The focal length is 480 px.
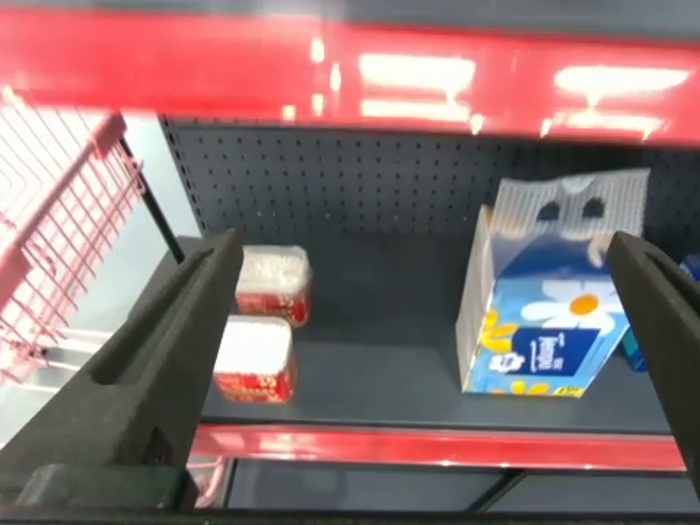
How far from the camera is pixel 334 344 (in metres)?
0.579

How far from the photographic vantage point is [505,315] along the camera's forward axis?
0.413 m

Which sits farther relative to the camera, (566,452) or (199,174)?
(199,174)

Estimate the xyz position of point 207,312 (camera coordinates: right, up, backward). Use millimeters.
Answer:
(-31, -11, -107)

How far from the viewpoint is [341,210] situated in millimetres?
678

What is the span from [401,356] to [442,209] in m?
0.218

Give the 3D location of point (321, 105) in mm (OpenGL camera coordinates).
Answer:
(-12, 66, -203)

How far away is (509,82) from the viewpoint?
19.3 centimetres

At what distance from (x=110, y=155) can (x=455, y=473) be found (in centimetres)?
73.6

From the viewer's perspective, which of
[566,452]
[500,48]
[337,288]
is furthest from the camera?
[337,288]

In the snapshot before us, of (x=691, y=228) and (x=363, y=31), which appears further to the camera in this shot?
(x=691, y=228)

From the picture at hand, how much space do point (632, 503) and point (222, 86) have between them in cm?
94.2

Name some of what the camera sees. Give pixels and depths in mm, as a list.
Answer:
- blue tissue pack (549, 315): 410 mm

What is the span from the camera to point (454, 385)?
0.535m

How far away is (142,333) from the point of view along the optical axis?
93 millimetres

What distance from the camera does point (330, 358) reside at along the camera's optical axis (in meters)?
0.566

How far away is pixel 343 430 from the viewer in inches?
20.12

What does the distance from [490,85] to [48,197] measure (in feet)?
1.359
